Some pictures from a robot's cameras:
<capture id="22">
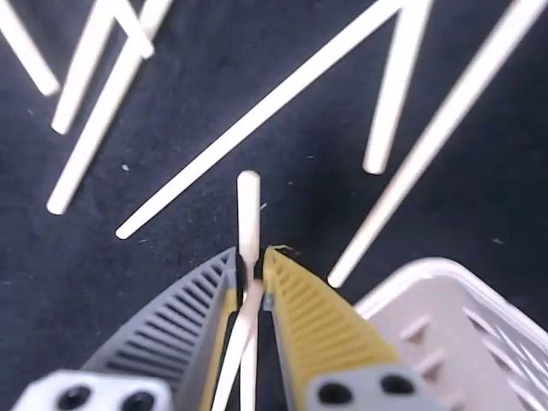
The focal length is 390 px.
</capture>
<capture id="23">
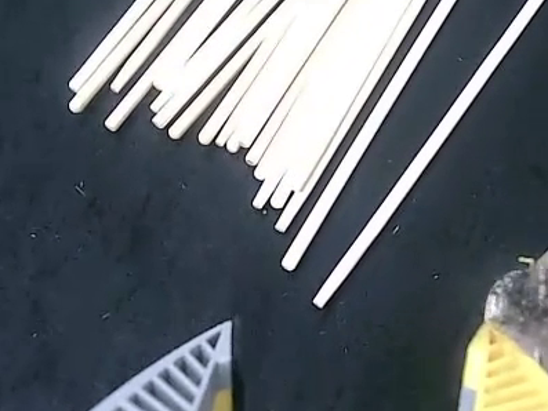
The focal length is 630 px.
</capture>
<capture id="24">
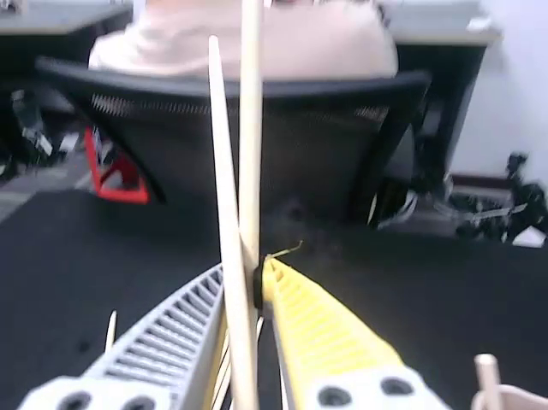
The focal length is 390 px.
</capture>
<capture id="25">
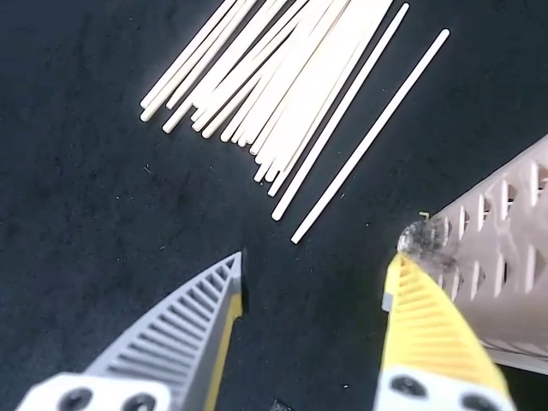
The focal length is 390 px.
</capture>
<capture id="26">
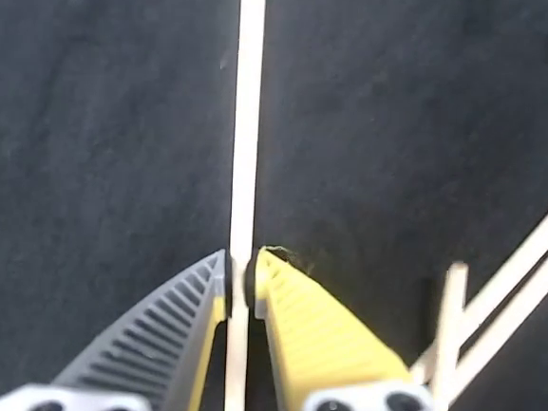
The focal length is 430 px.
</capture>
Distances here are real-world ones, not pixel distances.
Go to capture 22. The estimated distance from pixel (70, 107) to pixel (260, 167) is 6.6 cm.
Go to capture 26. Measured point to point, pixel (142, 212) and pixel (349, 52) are 8.7 cm apart.
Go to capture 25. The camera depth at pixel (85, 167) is 25.3 cm.
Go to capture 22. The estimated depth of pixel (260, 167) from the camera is 13.7 cm.
